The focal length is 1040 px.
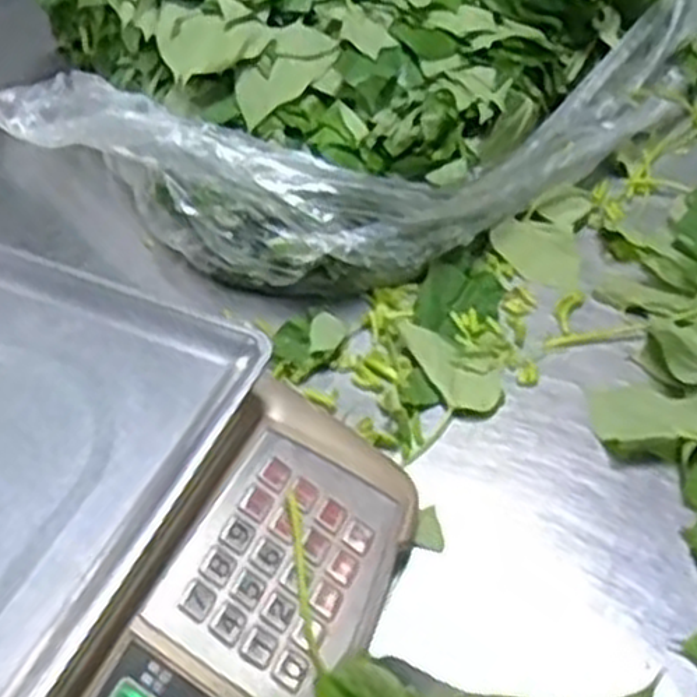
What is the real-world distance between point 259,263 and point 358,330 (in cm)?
8.5

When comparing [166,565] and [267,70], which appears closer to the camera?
[166,565]

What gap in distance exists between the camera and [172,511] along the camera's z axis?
1.793 feet

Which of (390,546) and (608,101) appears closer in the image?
(390,546)

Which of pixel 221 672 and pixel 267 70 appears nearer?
pixel 221 672

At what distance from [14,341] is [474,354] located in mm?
307

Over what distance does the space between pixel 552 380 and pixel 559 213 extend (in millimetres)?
156

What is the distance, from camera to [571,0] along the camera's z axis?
792mm

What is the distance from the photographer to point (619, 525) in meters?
0.64

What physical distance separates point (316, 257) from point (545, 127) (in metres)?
0.21

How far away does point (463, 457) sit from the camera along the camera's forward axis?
66.1cm

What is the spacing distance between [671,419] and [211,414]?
0.30 metres

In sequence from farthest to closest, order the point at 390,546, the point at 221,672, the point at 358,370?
the point at 358,370, the point at 390,546, the point at 221,672

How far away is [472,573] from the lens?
623 millimetres

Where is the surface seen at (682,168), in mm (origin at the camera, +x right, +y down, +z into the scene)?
(284, -155, 897)

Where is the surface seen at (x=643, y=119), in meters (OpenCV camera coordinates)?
(0.240, -0.188, 0.854)

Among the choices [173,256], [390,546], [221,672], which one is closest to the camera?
[221,672]

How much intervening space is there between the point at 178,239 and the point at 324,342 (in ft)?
0.49

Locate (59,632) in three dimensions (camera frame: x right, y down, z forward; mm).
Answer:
(-133, 130, 482)

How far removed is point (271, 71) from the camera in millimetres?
753

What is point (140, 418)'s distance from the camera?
1.847 feet

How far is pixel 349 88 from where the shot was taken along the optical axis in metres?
0.72

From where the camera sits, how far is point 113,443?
0.55 meters
